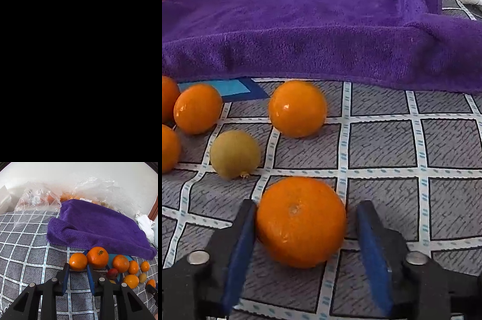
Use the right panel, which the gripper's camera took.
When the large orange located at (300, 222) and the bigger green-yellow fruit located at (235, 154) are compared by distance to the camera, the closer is the large orange.
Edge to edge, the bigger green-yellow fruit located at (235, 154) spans 0.028 m.
